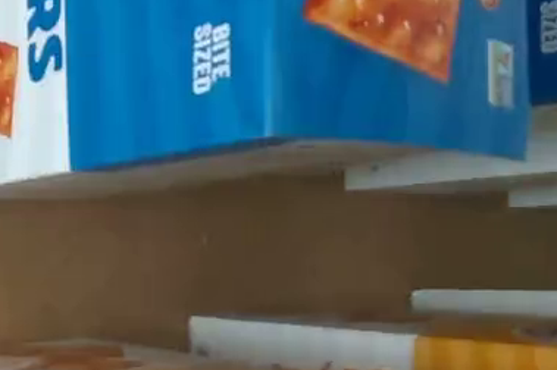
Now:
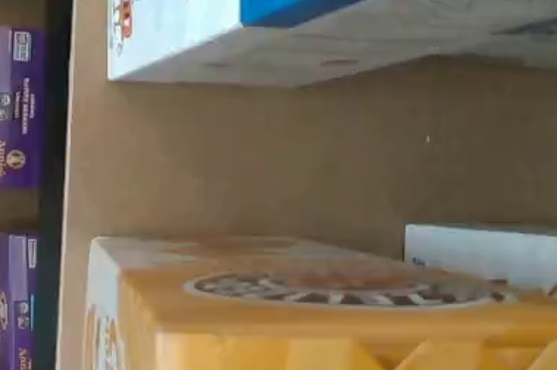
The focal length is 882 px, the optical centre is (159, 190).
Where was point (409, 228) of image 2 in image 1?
[193, 320]
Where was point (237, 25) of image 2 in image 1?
[66, 171]
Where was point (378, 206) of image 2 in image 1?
[166, 301]
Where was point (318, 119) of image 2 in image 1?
[111, 226]
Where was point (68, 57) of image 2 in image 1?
out of view
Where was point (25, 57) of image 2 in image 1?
out of view
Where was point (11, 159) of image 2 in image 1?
out of view
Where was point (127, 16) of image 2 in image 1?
out of view
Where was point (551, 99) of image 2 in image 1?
[301, 199]
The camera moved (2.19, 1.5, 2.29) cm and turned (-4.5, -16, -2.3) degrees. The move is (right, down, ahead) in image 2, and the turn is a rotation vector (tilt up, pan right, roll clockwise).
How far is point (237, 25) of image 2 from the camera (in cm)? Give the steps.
In image 1: (66, 171)
Lens distortion: small
Corrected for the turn = (66, 171) rotated by (4.5, 16, 2.3) degrees = (317, 102)
Disparity in x = 317 - 237 = 80 px
Pixels from centre = 317 - 159 = 158 px
Depth = (focal length * move right - pixels from centre * move ahead) / disparity = (882 * 2.19 - 158 * 2.29) / 80 = (1931.58 - 361.82) / 80 = 1569.76 / 80 = 19.6 cm
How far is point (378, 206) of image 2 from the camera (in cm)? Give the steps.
In image 1: (166, 301)
Lens distortion: small
Corrected for the turn = (166, 301) rotated by (4.5, 16, 2.3) degrees = (415, 239)
Disparity in x = 415 - 378 = 37 px
Pixels from centre = 415 - 159 = 256 px
Depth = (focal length * move right - pixels from centre * move ahead) / disparity = (882 * 2.19 - 256 * 2.29) / 37 = (1931.58 - 586.24) / 37 = 1345.34 / 37 = 36.4 cm
